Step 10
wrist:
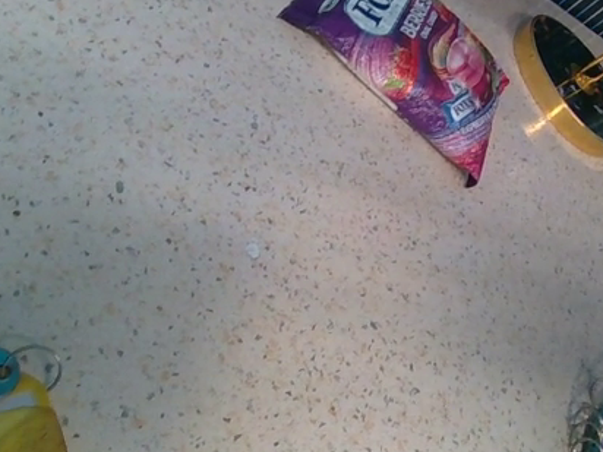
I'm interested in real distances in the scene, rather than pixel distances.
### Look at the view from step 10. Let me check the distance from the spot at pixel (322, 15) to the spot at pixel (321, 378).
It's about 22.1 centimeters.

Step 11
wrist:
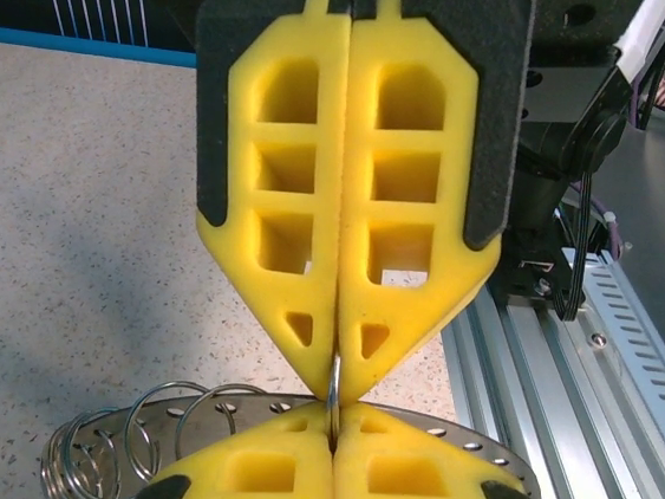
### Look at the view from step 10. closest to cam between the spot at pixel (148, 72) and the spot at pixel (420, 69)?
The closer one is the spot at pixel (148, 72).

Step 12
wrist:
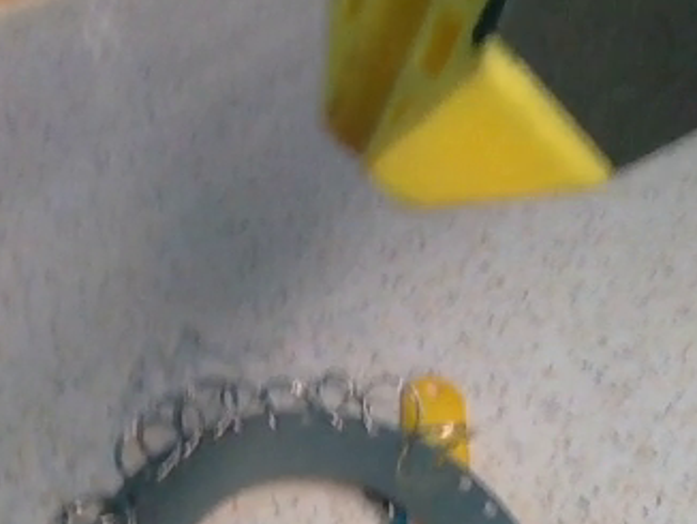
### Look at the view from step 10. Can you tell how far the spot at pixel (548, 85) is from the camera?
I'd estimate 50.4 centimeters.

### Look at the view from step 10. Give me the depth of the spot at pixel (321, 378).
25.2 centimeters or so.

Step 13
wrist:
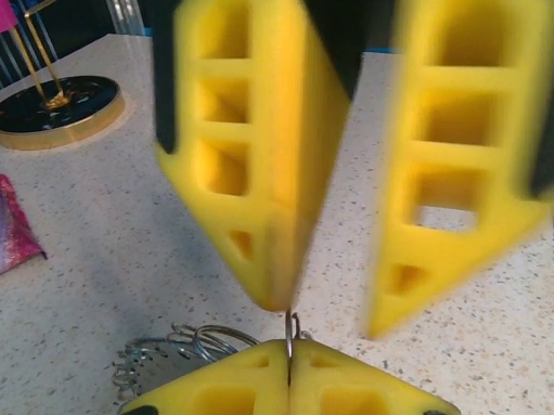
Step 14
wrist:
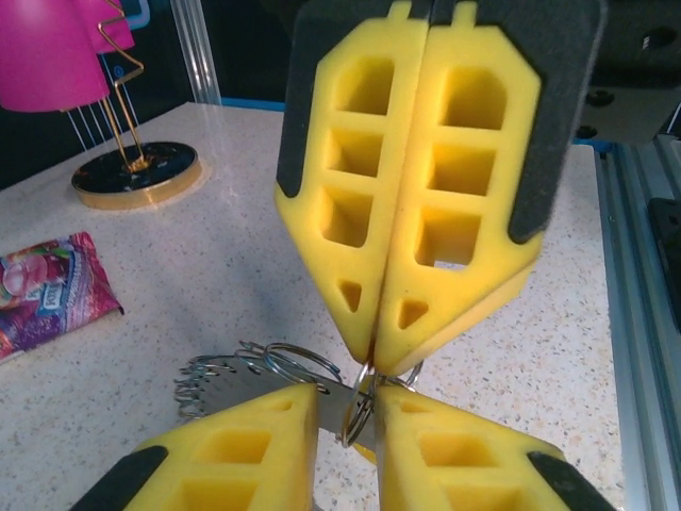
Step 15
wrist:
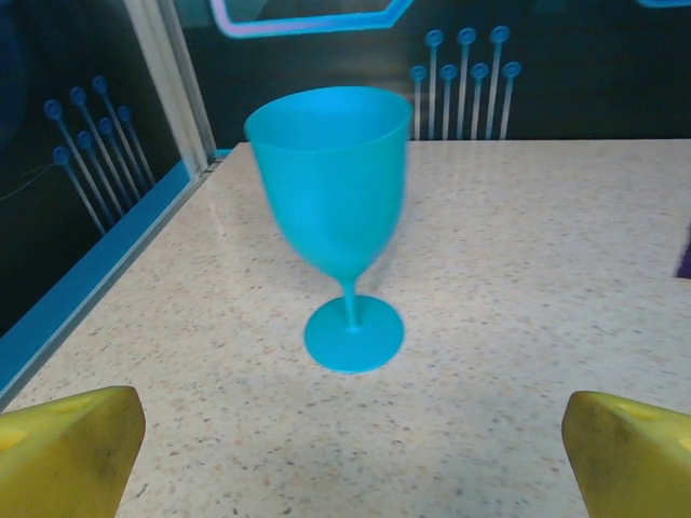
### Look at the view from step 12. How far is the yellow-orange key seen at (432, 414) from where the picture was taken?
About 29.5 centimeters from the camera.

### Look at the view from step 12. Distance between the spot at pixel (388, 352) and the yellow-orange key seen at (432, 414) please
Best guess: 3.3 centimeters.

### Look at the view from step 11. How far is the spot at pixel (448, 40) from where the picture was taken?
Around 6.7 centimeters.

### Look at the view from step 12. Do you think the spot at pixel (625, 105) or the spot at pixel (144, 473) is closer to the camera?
The spot at pixel (625, 105) is closer to the camera.

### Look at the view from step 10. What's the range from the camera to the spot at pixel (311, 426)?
About 23.9 centimeters.

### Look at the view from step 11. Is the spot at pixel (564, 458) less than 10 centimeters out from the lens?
no

